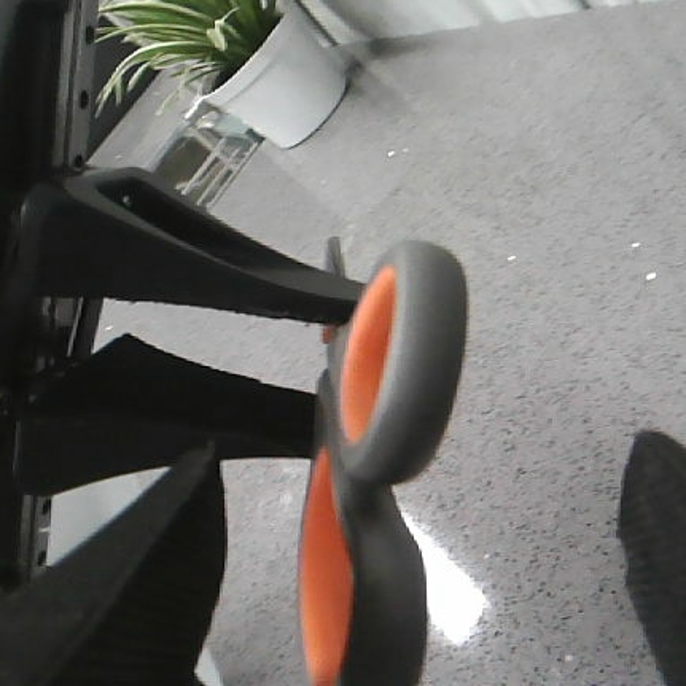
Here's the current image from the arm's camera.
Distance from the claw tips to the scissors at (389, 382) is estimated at 19 mm.
